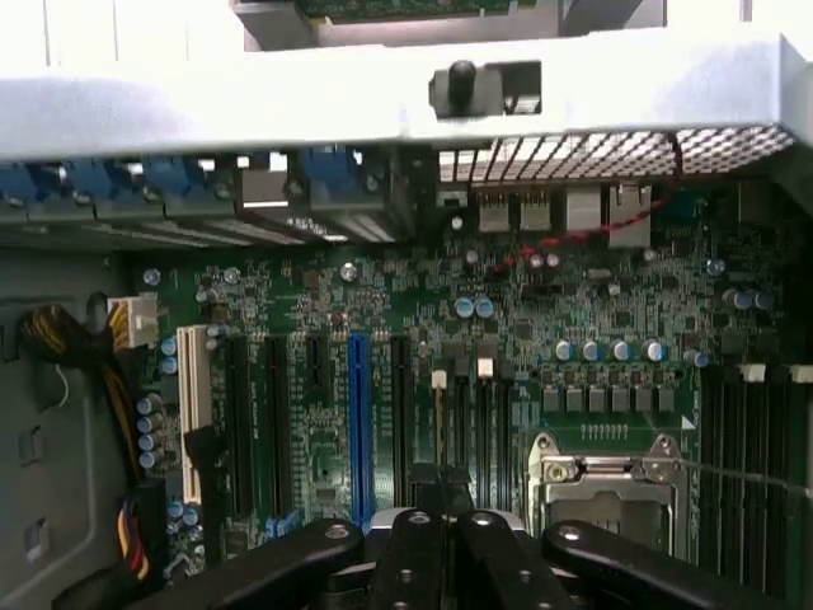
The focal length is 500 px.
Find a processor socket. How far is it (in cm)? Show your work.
Position in the image: (633, 496)
Opposite edges: (528, 489), (688, 497)
Apparent span = √((688 - 528)² + (497 - 489)²) = 160 px
Real span ≈ 7.5 cm
Distance = focal length × real span / apparent span = 500 × 7.5 / 160 = 23.4 cm
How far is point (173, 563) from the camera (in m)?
0.251
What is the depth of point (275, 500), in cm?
24.4
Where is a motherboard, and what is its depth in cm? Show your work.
Position in the image: (557, 371)
Opposite edges: (140, 402), (769, 374)
Apparent span = √((769 - 140)² + (402 - 374)²) = 630 px
Real span ≈ 29.0 cm
Distance = focal length × real span / apparent span = 500 × 29.0 / 630 = 23.0 cm
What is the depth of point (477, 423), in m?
0.239
